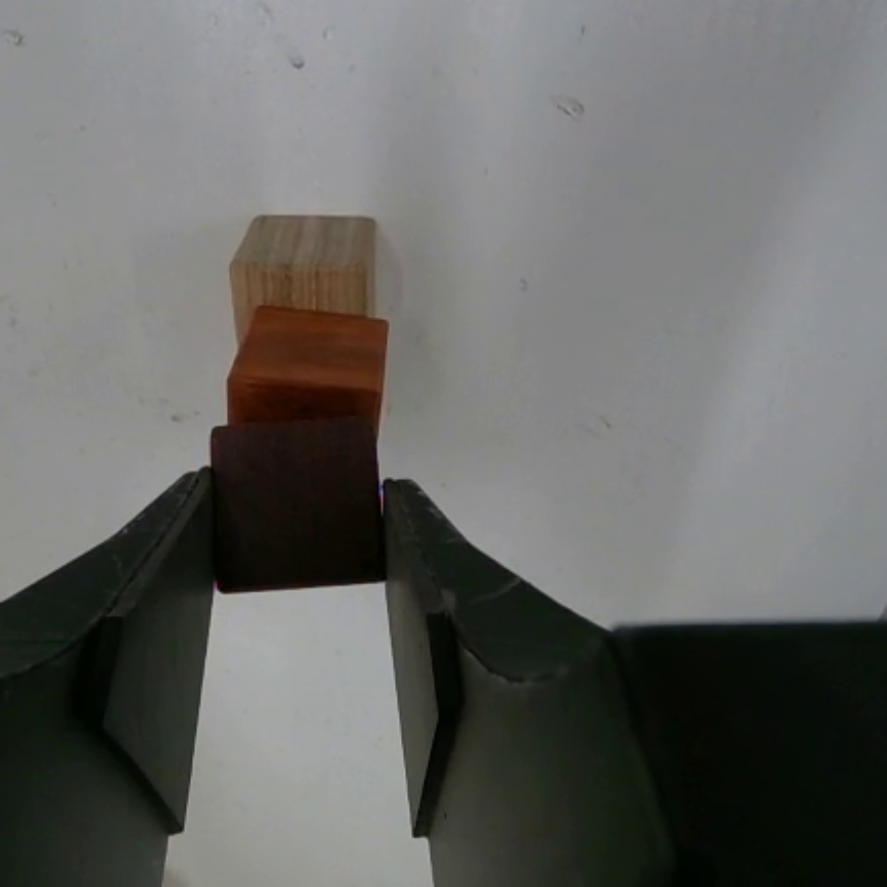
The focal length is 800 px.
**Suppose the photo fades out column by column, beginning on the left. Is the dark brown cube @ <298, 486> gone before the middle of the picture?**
Yes

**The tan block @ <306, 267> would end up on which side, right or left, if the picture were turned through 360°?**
Left

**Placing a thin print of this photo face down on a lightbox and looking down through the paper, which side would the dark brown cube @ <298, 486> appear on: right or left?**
Right

